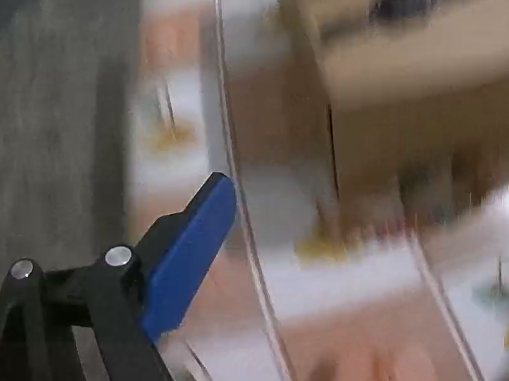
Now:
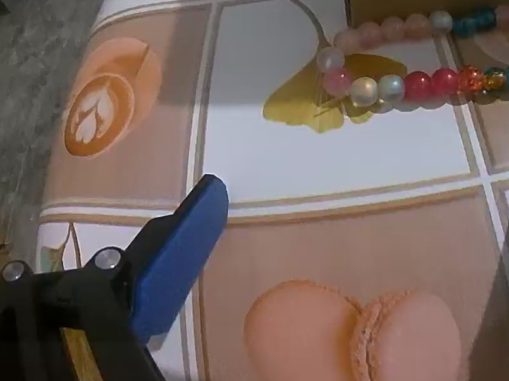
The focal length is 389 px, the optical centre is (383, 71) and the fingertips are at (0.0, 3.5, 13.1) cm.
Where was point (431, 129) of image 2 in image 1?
[396, 257]
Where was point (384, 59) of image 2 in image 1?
[361, 213]
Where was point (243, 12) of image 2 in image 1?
[258, 184]
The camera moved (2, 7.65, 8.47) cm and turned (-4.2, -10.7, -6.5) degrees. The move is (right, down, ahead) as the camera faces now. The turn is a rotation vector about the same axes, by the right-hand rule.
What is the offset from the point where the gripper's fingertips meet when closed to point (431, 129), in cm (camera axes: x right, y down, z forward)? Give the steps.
Same point in image 1: (396, 257)
Lens distortion: too large to triangulate
Depth ≈ 12.8 cm
Right of the camera = (x - centre x) · depth / focal length = (431 - 383) · 12.8 / 389 = 1.6 cm
Down from the camera = (y - centre y) · depth / focal length = (129 - 71) · 12.8 / 389 = 1.9 cm
Offset = (right, down, depth) - fingertips = (1.6, 1.9, 12.8) - (0.0, 3.5, 13.1) = (1.6, -1.6, -0.3) cm
Between the fingers? maybe
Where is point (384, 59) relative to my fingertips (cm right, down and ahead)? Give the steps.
Same point in image 1: (361, 213)
Lens distortion: too large to triangulate
Depth ≈ 14.6 cm
Right of the camera = (x - centre x) · depth / focal length = (384 - 383) · 14.6 / 389 = 0.0 cm
Down from the camera = (y - centre y) · depth / focal length = (59 - 71) · 14.6 / 389 = -0.5 cm
Offset = (right, down, depth) - fingertips = (0.0, -0.5, 14.6) - (0.0, 3.5, 13.1) = (0.0, -4.0, 1.5) cm
Between the fingers? no
